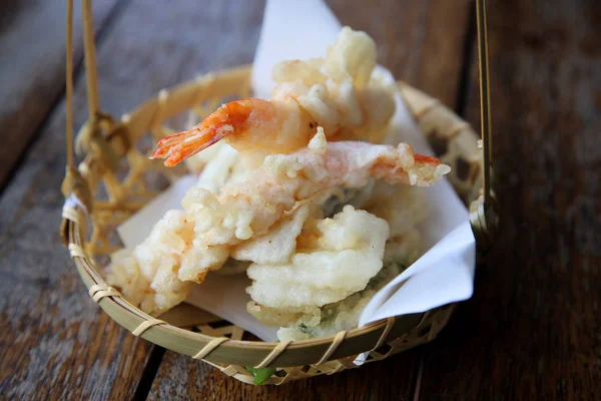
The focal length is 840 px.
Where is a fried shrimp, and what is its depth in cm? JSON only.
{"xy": [262, 209], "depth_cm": 30.1}
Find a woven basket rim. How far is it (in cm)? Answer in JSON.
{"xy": [198, 339], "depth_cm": 28.8}
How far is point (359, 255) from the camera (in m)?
0.30
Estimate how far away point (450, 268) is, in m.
0.27
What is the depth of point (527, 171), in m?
0.43
